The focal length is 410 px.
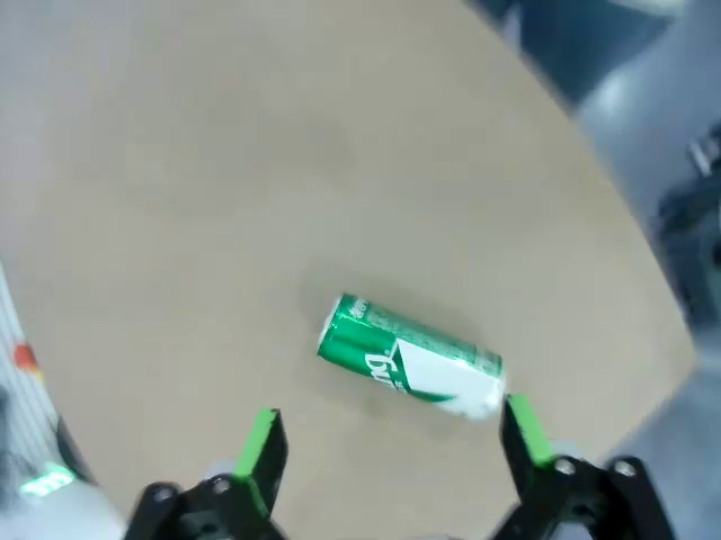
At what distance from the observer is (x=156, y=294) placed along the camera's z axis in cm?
35.4

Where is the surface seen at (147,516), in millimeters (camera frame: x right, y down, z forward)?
(-51, 58, 82)

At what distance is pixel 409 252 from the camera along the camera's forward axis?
1.077 feet

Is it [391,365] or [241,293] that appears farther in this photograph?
[241,293]

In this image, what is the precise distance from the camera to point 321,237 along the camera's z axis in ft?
1.10

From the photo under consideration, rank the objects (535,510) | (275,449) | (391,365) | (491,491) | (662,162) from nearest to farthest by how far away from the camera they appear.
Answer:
1. (535,510)
2. (275,449)
3. (391,365)
4. (491,491)
5. (662,162)

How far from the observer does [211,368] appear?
34.3cm

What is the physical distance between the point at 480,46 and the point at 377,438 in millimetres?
363

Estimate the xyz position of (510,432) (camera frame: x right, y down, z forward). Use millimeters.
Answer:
(52, 48, 120)

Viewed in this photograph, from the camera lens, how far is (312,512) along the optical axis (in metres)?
0.33

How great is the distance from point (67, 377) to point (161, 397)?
0.441 ft

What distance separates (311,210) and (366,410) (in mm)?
172

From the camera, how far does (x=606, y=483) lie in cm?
8.1

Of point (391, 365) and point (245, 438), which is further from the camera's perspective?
point (245, 438)

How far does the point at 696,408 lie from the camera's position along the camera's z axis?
2.832 ft

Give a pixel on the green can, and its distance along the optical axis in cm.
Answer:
(411, 369), 22.3 cm

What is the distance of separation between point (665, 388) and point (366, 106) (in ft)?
1.26

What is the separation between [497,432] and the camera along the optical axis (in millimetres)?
312
